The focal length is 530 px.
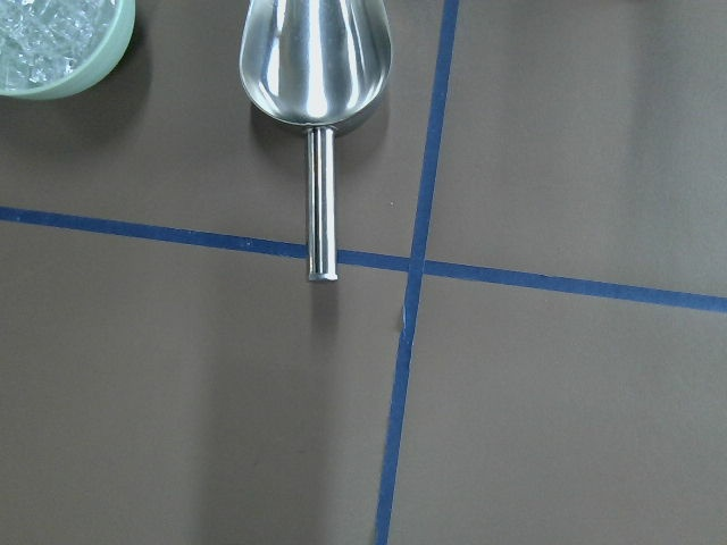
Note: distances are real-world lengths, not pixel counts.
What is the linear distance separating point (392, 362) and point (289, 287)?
0.291 feet

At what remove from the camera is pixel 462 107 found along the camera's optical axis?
0.364 meters

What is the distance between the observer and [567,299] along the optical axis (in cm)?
35.8

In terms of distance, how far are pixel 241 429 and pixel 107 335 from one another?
11.6 cm

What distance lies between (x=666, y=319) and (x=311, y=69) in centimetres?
29.1

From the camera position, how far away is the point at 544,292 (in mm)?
359

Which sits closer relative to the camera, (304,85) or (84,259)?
(304,85)

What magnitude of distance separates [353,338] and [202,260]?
120 mm

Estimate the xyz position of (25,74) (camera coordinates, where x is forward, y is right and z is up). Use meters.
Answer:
(0.338, -0.219, 0.127)

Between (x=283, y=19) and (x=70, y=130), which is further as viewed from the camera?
(x=70, y=130)

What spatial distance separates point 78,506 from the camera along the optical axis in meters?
0.369

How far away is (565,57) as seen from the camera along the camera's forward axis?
36.2 centimetres

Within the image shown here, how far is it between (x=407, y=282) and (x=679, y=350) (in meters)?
0.190

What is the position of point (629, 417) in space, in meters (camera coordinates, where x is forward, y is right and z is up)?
(0.355, 0.179, -0.099)

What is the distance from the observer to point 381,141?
1.202 ft

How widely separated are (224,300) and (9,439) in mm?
184

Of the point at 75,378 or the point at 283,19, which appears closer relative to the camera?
the point at 283,19

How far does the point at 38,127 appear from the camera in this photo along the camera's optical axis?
1.235 ft

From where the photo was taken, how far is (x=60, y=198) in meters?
0.375

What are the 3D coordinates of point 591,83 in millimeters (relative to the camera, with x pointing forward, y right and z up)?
(361, 156, 129)

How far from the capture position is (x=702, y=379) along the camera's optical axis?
1.160ft
